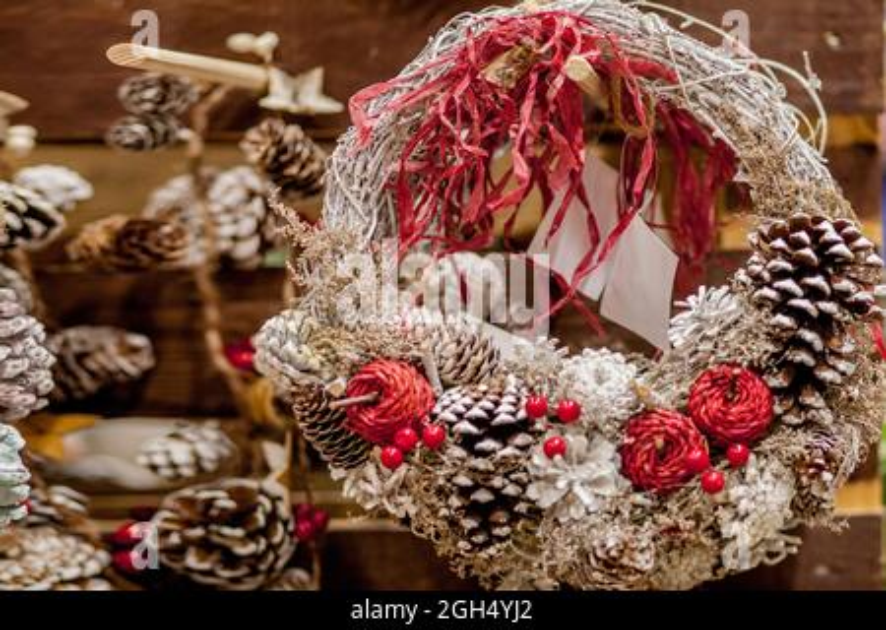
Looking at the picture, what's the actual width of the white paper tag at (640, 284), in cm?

Approximately 3.1 centimeters.

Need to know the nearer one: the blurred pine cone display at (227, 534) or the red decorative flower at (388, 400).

The closer one is the red decorative flower.

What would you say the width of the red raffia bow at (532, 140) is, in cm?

Something like 17.9 centimeters.

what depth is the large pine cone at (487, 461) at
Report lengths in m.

It's 0.761 meters away.

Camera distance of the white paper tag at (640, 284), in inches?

That's 32.8 inches.

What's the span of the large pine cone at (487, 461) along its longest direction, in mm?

Roughly 70 millimeters.

